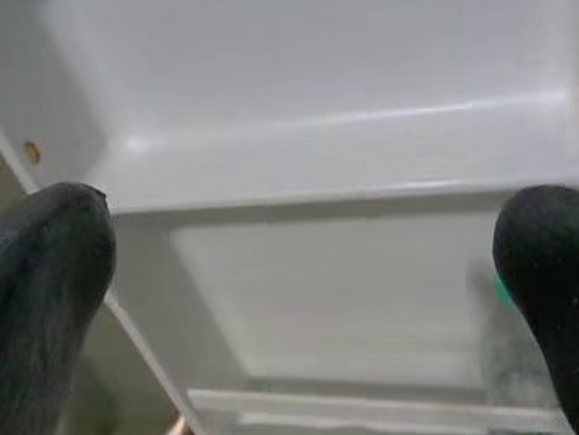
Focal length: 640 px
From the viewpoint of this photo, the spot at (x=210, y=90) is 43.6 cm away.
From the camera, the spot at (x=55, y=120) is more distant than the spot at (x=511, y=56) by 6.5 cm.
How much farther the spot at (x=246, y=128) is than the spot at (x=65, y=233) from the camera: 36.4 cm.
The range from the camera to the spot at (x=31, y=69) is 41.3 cm.
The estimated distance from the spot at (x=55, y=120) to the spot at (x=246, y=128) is 13.3 cm.
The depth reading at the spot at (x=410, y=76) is 39.1 cm.
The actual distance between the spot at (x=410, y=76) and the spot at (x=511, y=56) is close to 5.9 cm.
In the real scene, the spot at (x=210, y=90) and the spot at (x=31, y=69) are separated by 11.9 cm, point to point.
